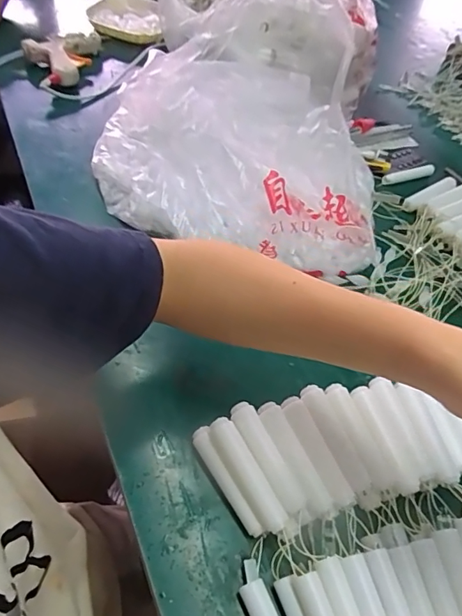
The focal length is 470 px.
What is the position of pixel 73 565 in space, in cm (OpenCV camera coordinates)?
(-15.0, 24.6, 40.6)

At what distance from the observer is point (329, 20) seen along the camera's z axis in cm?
53.0

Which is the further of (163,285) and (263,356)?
(263,356)

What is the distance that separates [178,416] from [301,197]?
0.28 m

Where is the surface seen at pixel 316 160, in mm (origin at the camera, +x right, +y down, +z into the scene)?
(88, -149, 525)

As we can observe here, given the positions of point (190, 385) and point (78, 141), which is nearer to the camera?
point (190, 385)

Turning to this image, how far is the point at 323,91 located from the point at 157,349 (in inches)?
14.71

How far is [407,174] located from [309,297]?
47.7cm

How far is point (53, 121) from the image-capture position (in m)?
0.67

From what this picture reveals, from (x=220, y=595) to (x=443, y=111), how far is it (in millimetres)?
811

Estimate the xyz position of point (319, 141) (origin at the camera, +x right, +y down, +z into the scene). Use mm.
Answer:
(89, -165, 519)

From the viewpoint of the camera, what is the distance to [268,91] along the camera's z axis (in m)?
0.59

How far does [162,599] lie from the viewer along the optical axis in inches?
11.02

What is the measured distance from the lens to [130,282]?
0.31 metres

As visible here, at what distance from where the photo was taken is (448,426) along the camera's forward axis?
1.242 ft

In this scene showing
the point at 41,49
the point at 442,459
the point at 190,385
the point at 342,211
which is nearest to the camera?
the point at 442,459

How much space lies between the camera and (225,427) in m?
0.34

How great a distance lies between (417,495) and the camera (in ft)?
1.11

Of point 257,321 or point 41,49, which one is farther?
point 41,49

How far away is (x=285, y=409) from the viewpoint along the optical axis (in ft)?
1.18

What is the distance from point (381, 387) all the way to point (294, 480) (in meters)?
0.12

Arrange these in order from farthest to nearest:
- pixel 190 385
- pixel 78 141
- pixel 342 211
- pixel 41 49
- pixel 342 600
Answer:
pixel 41 49, pixel 78 141, pixel 342 211, pixel 190 385, pixel 342 600

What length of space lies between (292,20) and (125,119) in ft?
0.82
